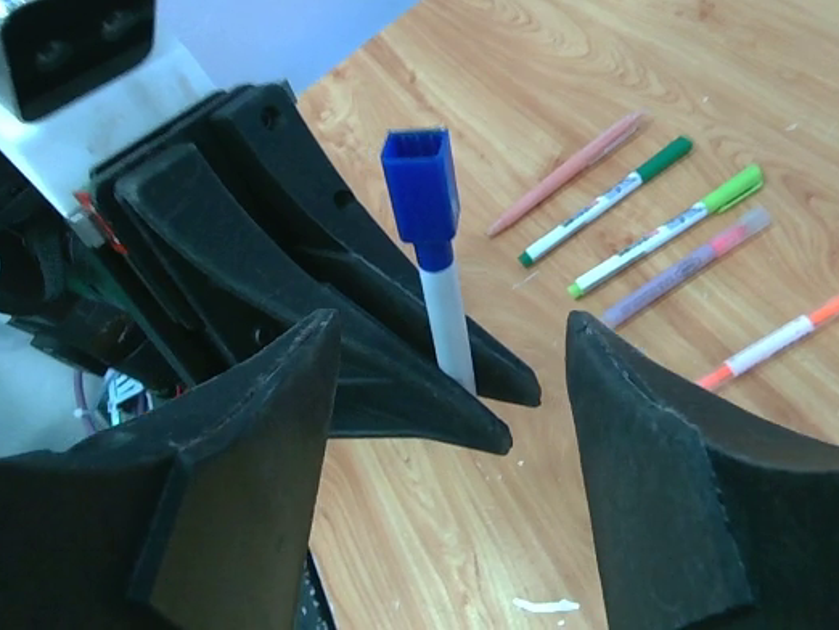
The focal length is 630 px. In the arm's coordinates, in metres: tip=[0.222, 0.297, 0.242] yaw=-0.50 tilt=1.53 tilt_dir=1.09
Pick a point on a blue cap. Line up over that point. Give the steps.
Blue cap: at (417, 155)
Spot straight below the gripper: (459, 356)
Gap right in the image ≈ 0.012 m, ignoring height (the point only appears left of the landing spot because of the viewpoint)
Gap up in the image ≈ 0.017 m
Image right, in the arm's axes = (cos(yaw), sin(yaw)) = (cos(-0.50), sin(-0.50)) = (0.878, -0.479)
Image up, in the arm's axes = (-sin(yaw), cos(yaw)) = (0.479, 0.878)
Move = gap right * image right + gap up * image up = 0.012 * (0.878, -0.479) + 0.017 * (0.479, 0.878) = (0.019, 0.009) m
Target = tip + move = (0.222, 0.297) + (0.019, 0.009) = (0.241, 0.306) m
Length of the move = sqrt(0.019^2 + 0.009^2) = 0.021 m
Lined up to begin with (within 0.02 m)? 0.021 >= 0.02, so no
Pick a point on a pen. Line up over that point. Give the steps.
Pen: at (680, 147)
Spot straight below the gripper: (459, 356)
Gap right in the image ≈ 0.083 m
Gap up in the image ≈ 0.232 m
Image right, in the arm's axes = (cos(yaw), sin(yaw)) = (cos(-0.50), sin(-0.50)) = (0.878, -0.479)
Image up, in the arm's axes = (-sin(yaw), cos(yaw)) = (0.479, 0.878)
Move = gap right * image right + gap up * image up = 0.083 * (0.878, -0.479) + 0.232 * (0.479, 0.878) = (0.184, 0.164) m
Target = tip + move = (0.222, 0.297) + (0.184, 0.164) = (0.406, 0.461) m
Length of the move = sqrt(0.184^2 + 0.164^2) = 0.246 m
Lined up to begin with (within 0.02 m)? 0.246 >= 0.02, so no
